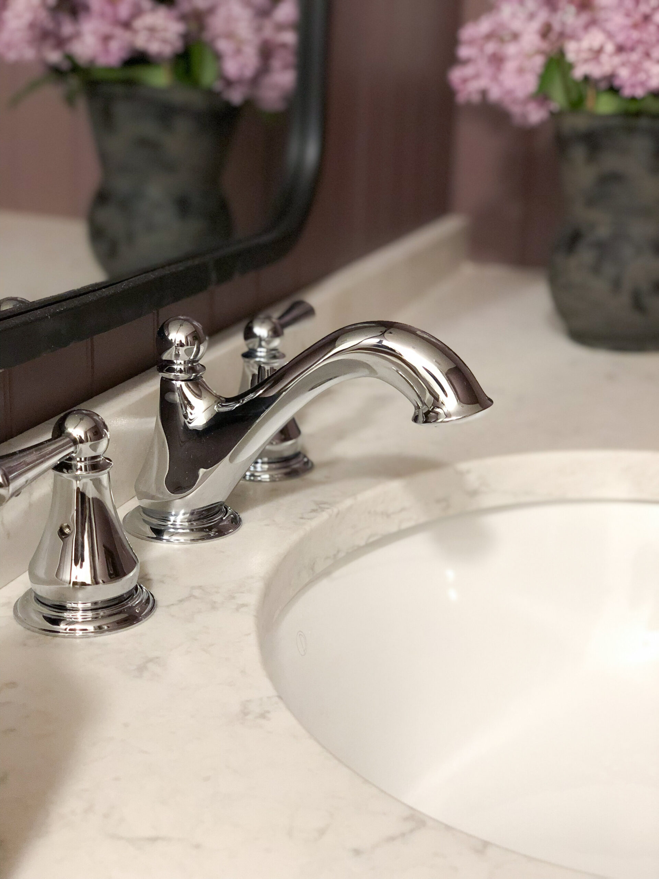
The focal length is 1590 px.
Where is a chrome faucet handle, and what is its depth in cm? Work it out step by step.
Location: (259, 370)
Opposite edges: (270, 316), (278, 481)
Size in pixels = sqrt((278 - 270)^2 + (481 - 316)^2) = 165 px
Actual size ≈ 8.4 cm
Distance from the camera = focal length * actual size / size in pixels = 1590 * 8.4 / 165 = 80.9 cm
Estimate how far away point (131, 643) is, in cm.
65.6
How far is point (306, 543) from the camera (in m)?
0.751
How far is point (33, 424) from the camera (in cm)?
71.7
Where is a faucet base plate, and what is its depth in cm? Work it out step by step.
Location: (84, 614)
Opposite edges: (16, 618), (154, 609)
Size in pixels = sqrt((154 - 16)^2 + (618 - 609)^2) = 138 px
Actual size ≈ 5.8 cm
Distance from the camera = focal length * actual size / size in pixels = 1590 * 5.8 / 138 = 66.8 cm
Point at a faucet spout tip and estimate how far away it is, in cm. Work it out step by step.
Location: (450, 416)
Opposite edges: (412, 419), (491, 404)
Size in pixels = sqrt((491 - 412)^2 + (419 - 404)^2) = 80 px
Actual size ≈ 3.4 cm
Distance from the camera = focal length * actual size / size in pixels = 1590 * 3.4 / 80 = 67.6 cm
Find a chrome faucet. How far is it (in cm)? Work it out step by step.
Location: (258, 412)
Opposite edges: (137, 478), (446, 346)
Size in pixels = sqrt((446 - 137)^2 + (478 - 346)^2) = 336 px
Actual size ≈ 15.2 cm
Distance from the camera = focal length * actual size / size in pixels = 1590 * 15.2 / 336 = 71.9 cm
